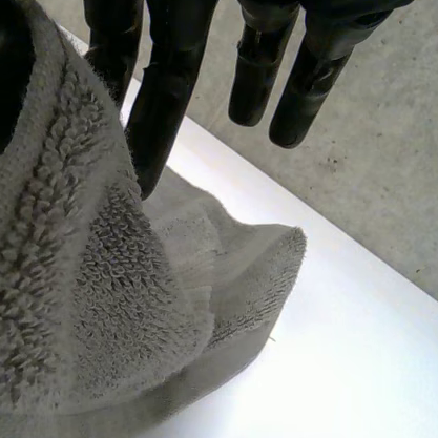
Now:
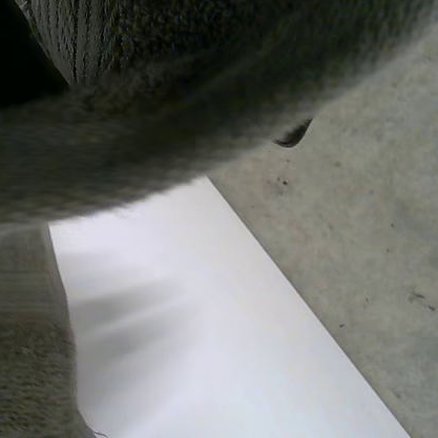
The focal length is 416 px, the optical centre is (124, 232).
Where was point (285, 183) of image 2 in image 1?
[335, 161]
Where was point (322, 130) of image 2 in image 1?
[358, 109]
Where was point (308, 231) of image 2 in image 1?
[366, 197]
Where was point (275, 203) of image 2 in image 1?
[331, 180]
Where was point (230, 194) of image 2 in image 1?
[287, 182]
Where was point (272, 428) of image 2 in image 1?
[399, 356]
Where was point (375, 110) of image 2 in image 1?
[402, 83]
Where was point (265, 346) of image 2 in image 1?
[366, 298]
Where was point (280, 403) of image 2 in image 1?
[397, 339]
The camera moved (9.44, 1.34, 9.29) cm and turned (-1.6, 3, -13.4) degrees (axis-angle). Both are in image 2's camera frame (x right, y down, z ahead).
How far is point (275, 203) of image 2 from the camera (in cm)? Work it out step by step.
Same point in image 1: (331, 180)
Lens distortion: small
Corrected for the turn = (331, 180) rotated by (1.6, -3, 13.4) degrees = (313, 216)
Parallax in x = 313 - 275 = 38 px
Pixels from centre = 313 - 124 = 189 px
Depth = (focal length × move right - pixels from centre × move ahead) / parallax = (416 × 9.44 - 189 × 9.29) / 38 = (3927.04 - 1755.81) / 38 = 2171.23 / 38 = 57.1 cm
